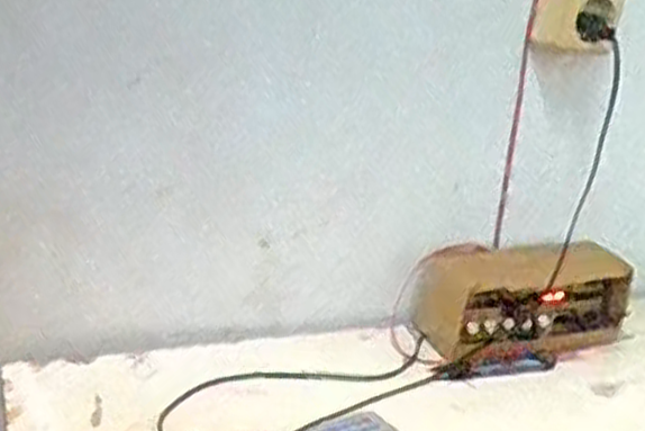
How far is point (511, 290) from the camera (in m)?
0.781
